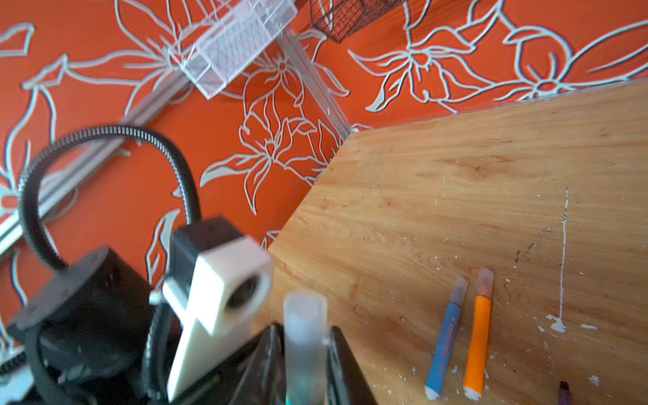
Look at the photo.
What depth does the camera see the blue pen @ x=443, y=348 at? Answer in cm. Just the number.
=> 30.6
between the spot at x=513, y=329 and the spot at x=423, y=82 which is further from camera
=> spot at x=423, y=82
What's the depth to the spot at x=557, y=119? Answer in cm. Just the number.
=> 42.9
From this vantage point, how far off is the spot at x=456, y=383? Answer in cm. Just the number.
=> 29.2
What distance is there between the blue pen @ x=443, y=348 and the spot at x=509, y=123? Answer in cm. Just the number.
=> 38.6
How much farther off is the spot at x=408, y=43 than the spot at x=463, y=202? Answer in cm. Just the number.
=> 12.9
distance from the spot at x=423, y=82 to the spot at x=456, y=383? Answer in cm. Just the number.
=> 54.9
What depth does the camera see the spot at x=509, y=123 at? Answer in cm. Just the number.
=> 48.0
